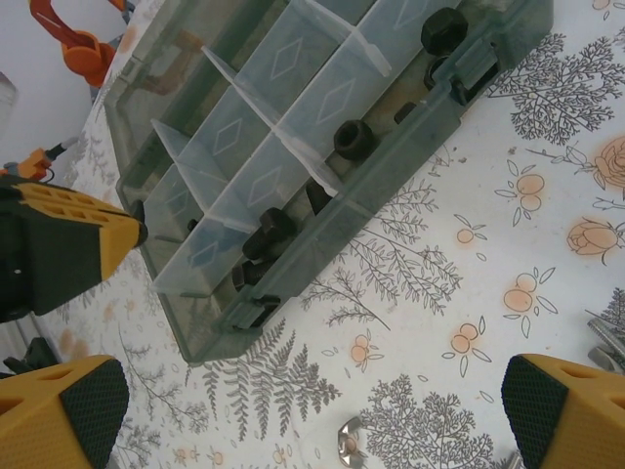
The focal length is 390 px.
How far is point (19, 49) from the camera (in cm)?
51.9
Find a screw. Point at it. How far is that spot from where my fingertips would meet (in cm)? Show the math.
Where the fingertips would meet: at (315, 374), depth ≈ 9.4 cm
Screw: at (278, 227), depth ≈ 26.4 cm
Ahead = object depth - fingertip depth = 26.4 - 9.4 = 17.0 cm
Right of the fingertips ≈ -2.4 cm
Down from the fingertips ≈ -3.9 cm
Straight-line distance = √(ahead² + right² + down²) = √(17.0² + (-2.4)² + (-3.9)²) = 17.6 cm
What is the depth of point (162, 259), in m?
0.311
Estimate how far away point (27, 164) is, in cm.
57.7
